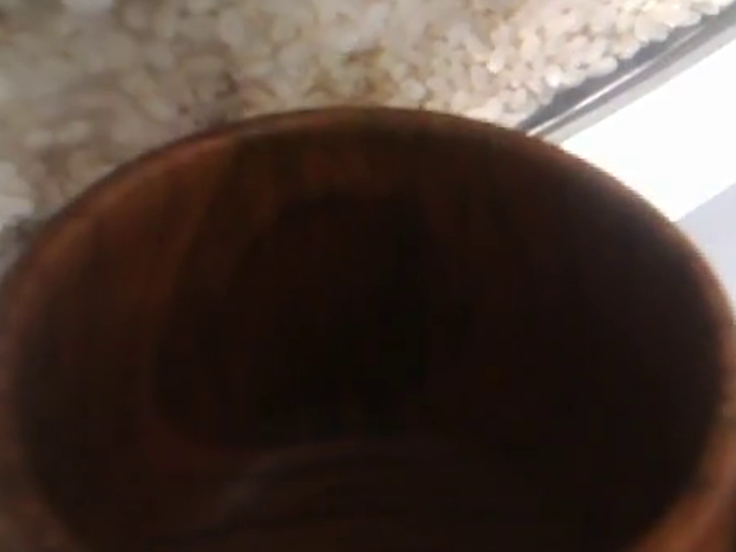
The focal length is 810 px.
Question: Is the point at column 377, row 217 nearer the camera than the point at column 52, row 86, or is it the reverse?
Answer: The point at column 52, row 86 is closer to the camera.

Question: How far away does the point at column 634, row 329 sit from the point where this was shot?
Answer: That's 10.0 cm.

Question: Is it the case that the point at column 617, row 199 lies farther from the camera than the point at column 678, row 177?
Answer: no

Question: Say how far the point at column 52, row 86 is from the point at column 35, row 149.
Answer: My estimate is 1.0 cm.

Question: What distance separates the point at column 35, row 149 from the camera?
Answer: Roughly 9.4 cm from the viewpoint.

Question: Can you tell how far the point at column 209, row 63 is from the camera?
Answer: The depth is 9.4 cm.

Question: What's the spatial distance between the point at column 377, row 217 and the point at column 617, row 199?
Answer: That's roughly 3.0 cm.

